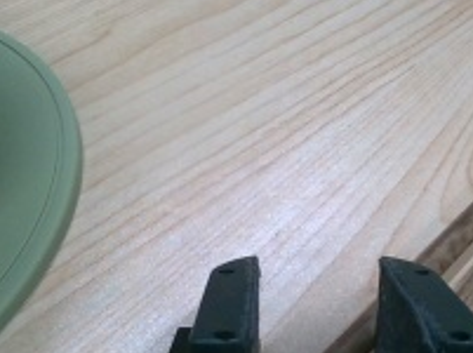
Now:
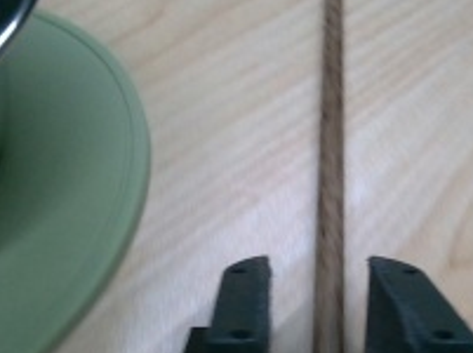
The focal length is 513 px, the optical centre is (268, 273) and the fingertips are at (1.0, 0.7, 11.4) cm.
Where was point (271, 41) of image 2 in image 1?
[214, 63]
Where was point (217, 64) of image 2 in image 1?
[158, 85]
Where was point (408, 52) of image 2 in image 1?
[348, 78]
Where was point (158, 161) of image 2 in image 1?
[89, 180]
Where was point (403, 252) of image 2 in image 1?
[323, 277]
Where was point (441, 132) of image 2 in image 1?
[372, 158]
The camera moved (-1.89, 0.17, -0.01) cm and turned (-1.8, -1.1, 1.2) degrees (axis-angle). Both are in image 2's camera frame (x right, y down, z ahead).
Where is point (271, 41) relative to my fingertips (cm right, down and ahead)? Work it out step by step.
Match in image 1: (214, 63)
Lens distortion: small
With the camera's turn undone = (214, 63) rotated by (1.8, 1.1, -1.2) degrees = (219, 45)
Parallax in x = 219 - 271 = -52 px
Pixels from centre = 219 - 268 = -49 px
Depth = (focal length × move right - pixels from centre × move ahead) / parallax = (513 × (-1.89) - (-49) × (-0.01)) / (-52) = (-969.57 - 0.49) / (-52) = -970.06 / (-52) = 18.7 cm
Right of the camera = (x - centre x) × depth / focal length = (271 - 268) × 18.7 / 513 = 0.1 cm
Down from the camera = (y - centre y) × depth / focal length = (41 - 273) × 18.7 / 513 = -8.5 cm
Offset = (right, down, depth) - fingertips = (0.1, -8.5, 18.7) - (1.0, 0.7, 11.4) = (-0.9, -9.2, 7.3) cm
Would the fingertips close on that exact spot? no
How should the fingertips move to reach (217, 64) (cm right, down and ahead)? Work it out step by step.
Match in image 1: (158, 85)
Lens distortion: small
With the camera's turn undone = (158, 85) rotated by (1.8, 1.1, -1.2) degrees = (163, 70)
Parallax in x = 163 - 217 = -54 px
Pixels from centre = 163 - 268 = -105 px
Depth = (focal length × move right - pixels from centre × move ahead) / parallax = (513 × (-1.89) - (-105) × (-0.01)) / (-54) = (-969.57 - 1.05) / (-54) = -970.62 / (-54) = 18.0 cm
Right of the camera = (x - centre x) × depth / focal length = (217 - 268) × 18.0 / 513 = -1.8 cm
Down from the camera = (y - centre y) × depth / focal length = (64 - 273) × 18.0 / 513 = -7.3 cm
Offset = (right, down, depth) - fingertips = (-1.8, -7.3, 18.0) - (1.0, 0.7, 11.4) = (-2.8, -8.0, 6.6) cm
Would the fingertips close on that exact spot? no
